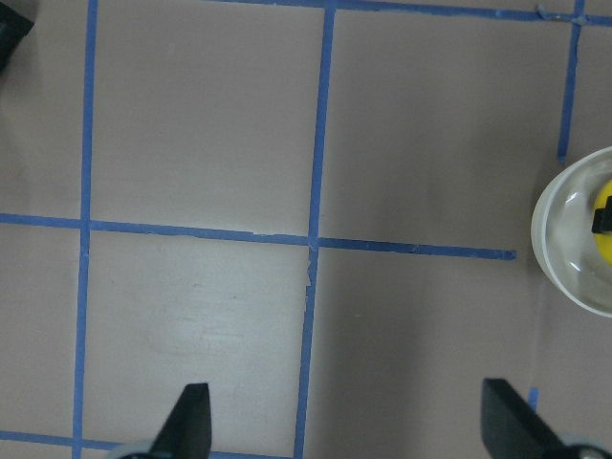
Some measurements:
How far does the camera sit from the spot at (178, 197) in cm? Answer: approx. 46.0 centimeters
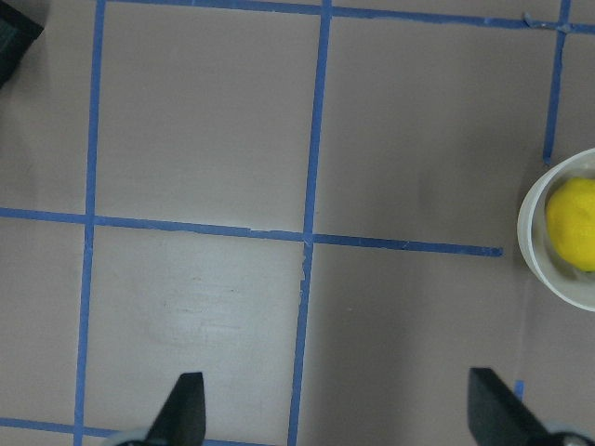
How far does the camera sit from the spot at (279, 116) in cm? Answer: approx. 45.9 centimeters
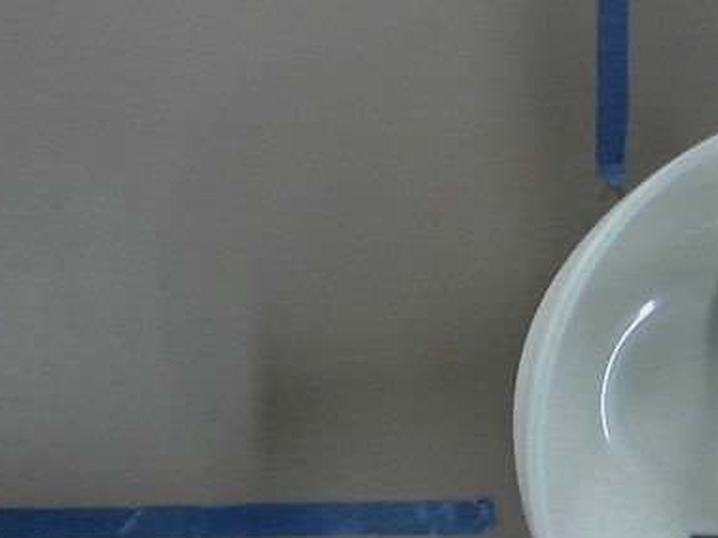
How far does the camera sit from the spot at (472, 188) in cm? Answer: approx. 25.6 centimeters
